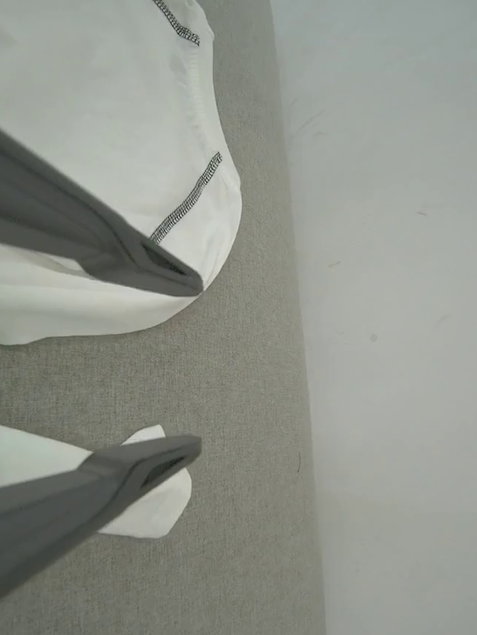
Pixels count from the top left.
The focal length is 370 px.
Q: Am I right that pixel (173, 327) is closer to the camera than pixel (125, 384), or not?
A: nope
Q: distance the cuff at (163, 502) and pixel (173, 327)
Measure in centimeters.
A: 12.0
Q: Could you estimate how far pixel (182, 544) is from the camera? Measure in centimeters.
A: 23.3
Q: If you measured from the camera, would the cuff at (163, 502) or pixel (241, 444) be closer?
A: cuff at (163, 502)
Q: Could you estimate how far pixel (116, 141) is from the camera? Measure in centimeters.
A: 26.2
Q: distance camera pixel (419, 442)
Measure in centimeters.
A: 45.2
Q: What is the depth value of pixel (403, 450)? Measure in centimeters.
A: 46.3
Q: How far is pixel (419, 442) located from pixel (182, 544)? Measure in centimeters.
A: 35.0
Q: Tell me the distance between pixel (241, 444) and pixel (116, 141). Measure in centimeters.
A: 24.5
